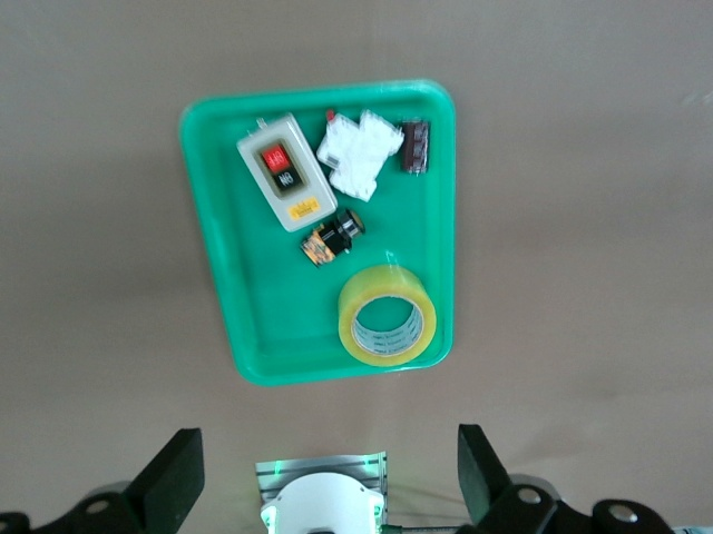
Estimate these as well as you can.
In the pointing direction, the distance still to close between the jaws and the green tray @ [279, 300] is 14 inches.
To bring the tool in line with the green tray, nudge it left.
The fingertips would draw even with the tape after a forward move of 13 inches.
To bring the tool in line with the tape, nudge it right.
